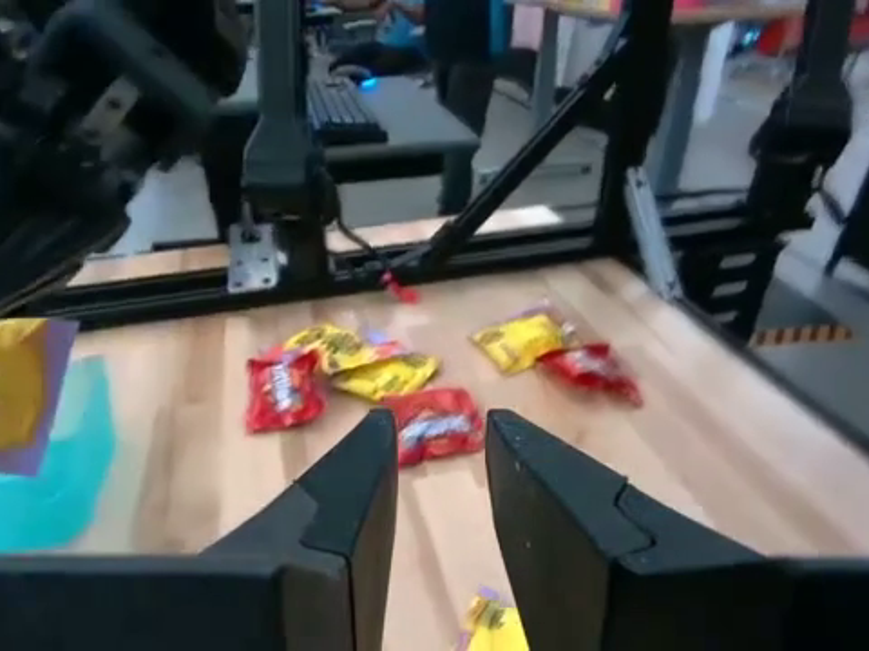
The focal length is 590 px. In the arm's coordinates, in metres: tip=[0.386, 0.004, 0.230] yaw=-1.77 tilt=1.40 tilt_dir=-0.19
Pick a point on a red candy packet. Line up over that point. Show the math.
Red candy packet: at (439, 415)
Spot straight below the gripper: below the image
Offset right in the image ~ 0.013 m
Offset up in the image ~ 0.277 m
Image right, in the arm's axes = (cos(yaw), sin(yaw)) = (cos(-1.77), sin(-1.77)) = (-0.198, -0.980)
Image up, in the arm's axes = (-sin(yaw), cos(yaw)) = (0.980, -0.198)
Move = offset right * image right + offset up * image up = 0.013 * (-0.198, -0.980) + 0.277 * (0.980, -0.198) = (0.269, -0.068) m
Target = tip + move = (0.386, 0.004) + (0.269, -0.068) = (0.655, -0.064) m
Length of the move = sqrt(0.269**2 + (-0.068)**2) = 0.277 m
Lined up before the move (within 0.02 m)? 0.277 >= 0.02, so no
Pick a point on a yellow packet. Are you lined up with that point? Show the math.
Yellow packet: at (397, 377)
Spot straight below the gripper: below the image
Offset right in the image ~ -0.018 m
Offset up in the image ~ 0.328 m
Image right, in the arm's axes = (cos(yaw), sin(yaw)) = (cos(-1.77), sin(-1.77)) = (-0.198, -0.980)
Image up, in the arm's axes = (-sin(yaw), cos(yaw)) = (0.980, -0.198)
Move = offset right * image right + offset up * image up = -0.018 * (-0.198, -0.980) + 0.328 * (0.980, -0.198) = (0.325, -0.047) m
Target = tip + move = (0.386, 0.004) + (0.325, -0.047) = (0.711, -0.043) m
Length of the move = sqrt(0.325**2 + (-0.047)**2) = 0.328 m
Lined up (within 0.02 m)? 0.328 >= 0.02, so no
